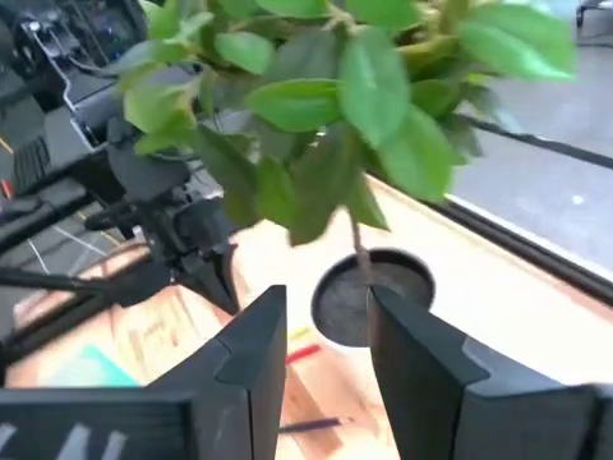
How far forward must the end effector still travel before its fingertips come level with the plant pot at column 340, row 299?
=> Around 0.281 m forward.
How big is the sideways gap from the hand to the plant pot, and which way?
=> Roughly 0.039 m right.
